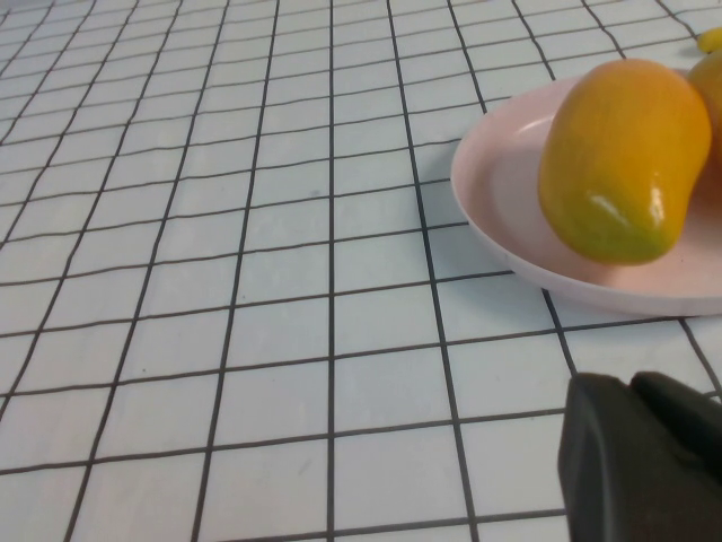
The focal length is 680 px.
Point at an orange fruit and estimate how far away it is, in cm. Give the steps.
Pixel: (626, 158)
Opposite edges: (549, 135), (694, 186)
Apparent span = √((694 − 549)² + (186 − 135)²) = 154 px
True span ≈ 6.1 cm
Depth = focal length × true span / apparent span = 680 × 6.1 / 154 = 26.9 cm
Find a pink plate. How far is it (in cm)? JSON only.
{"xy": [508, 216], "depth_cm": 33.2}
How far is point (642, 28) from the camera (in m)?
0.459
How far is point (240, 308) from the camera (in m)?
0.321
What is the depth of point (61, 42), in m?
0.643
